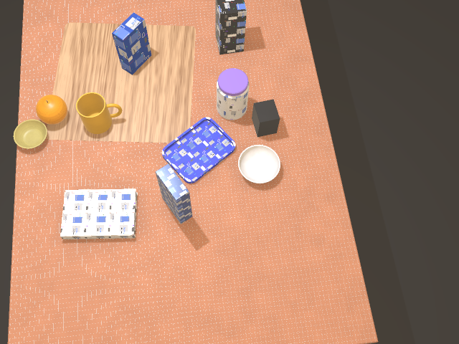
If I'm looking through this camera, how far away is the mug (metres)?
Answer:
About 1.45 meters
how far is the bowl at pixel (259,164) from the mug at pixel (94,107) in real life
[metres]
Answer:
About 0.49 meters
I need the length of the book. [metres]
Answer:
About 0.19 meters
